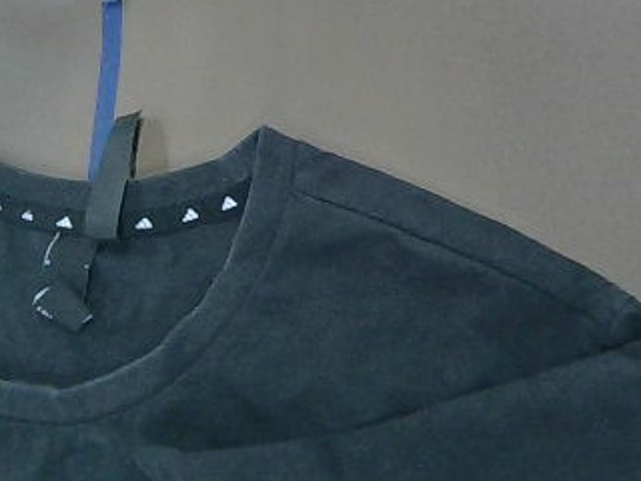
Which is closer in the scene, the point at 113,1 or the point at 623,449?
the point at 623,449

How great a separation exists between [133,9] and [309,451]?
0.660ft

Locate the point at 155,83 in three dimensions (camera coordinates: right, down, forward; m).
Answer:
(-0.070, -0.066, 0.388)

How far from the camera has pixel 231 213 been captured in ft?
1.20

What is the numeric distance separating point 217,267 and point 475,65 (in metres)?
0.13

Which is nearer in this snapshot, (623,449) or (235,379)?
(623,449)

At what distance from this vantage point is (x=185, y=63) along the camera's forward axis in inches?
15.09

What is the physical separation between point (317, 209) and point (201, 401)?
87 millimetres

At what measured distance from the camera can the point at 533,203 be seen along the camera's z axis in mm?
326

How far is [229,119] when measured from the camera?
0.37 meters

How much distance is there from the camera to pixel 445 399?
1.067 ft

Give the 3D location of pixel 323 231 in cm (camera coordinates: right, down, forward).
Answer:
(0.1, -0.3, 34.5)

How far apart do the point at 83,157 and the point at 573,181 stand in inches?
8.09

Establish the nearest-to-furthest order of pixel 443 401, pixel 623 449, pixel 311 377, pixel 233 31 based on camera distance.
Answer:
1. pixel 623 449
2. pixel 443 401
3. pixel 311 377
4. pixel 233 31

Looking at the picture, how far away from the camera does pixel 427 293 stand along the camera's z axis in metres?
0.33

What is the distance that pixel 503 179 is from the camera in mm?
330

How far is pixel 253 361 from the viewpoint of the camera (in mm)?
353

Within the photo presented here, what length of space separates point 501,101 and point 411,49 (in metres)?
0.04

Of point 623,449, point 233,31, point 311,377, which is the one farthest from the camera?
point 233,31

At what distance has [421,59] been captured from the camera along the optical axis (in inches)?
13.63

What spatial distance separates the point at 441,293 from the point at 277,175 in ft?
0.25

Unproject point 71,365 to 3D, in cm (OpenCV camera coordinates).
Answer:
(-10.2, 5.1, 38.4)

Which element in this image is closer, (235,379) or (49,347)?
(235,379)
